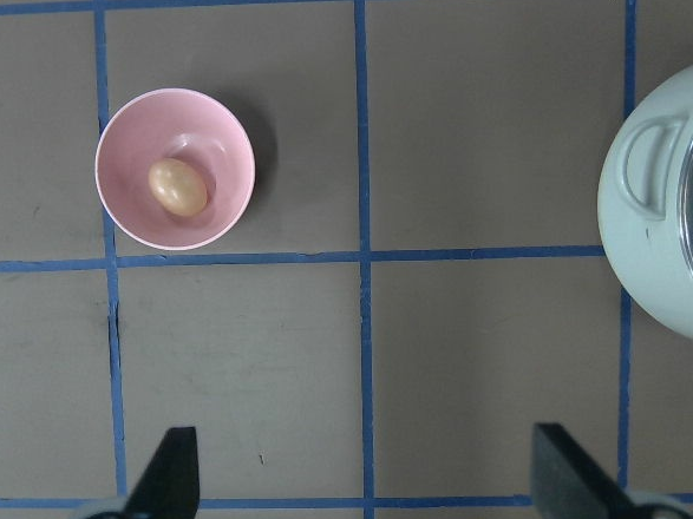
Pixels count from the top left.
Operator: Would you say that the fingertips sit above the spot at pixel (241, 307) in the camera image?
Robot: No.
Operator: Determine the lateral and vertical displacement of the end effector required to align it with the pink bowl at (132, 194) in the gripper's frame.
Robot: The alignment correction needed for the pink bowl at (132, 194) in the gripper's own frame is 18.0 centimeters to the left and 6.6 centimeters up.
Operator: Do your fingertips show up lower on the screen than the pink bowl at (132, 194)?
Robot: Yes.
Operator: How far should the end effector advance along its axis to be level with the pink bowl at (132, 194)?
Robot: It's 34.1 centimeters.
